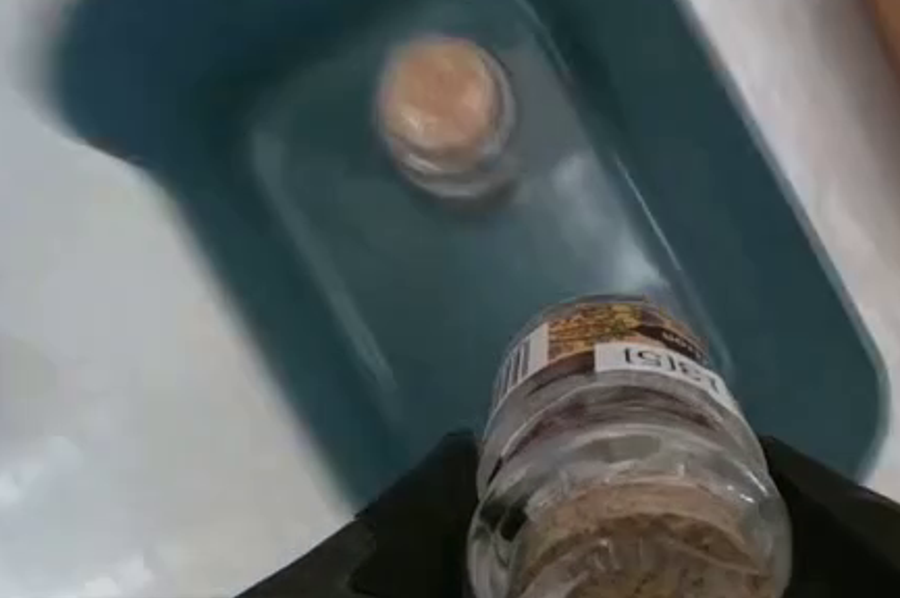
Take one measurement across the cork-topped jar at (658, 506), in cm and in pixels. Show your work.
Real span ~ 3.6 cm
Endpoints: (481, 506), (782, 506)
Span in the image = 782 - 481 = 301 px
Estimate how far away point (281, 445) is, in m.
0.243
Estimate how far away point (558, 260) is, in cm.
23.6
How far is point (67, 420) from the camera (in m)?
0.243
